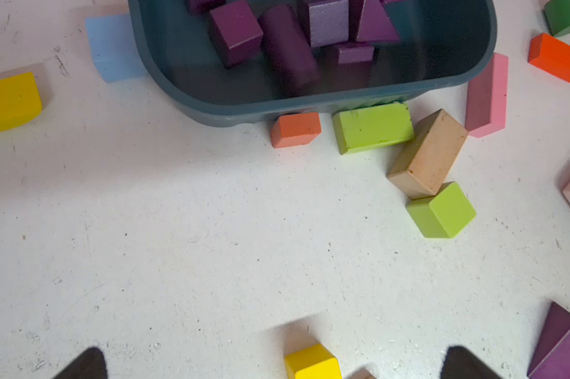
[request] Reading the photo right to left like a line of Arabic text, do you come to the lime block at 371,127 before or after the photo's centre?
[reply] before
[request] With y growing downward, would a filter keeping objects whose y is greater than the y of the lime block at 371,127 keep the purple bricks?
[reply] no
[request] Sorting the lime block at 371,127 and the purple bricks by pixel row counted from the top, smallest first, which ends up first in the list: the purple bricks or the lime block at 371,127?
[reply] the purple bricks
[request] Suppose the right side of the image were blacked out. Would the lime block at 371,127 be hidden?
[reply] yes
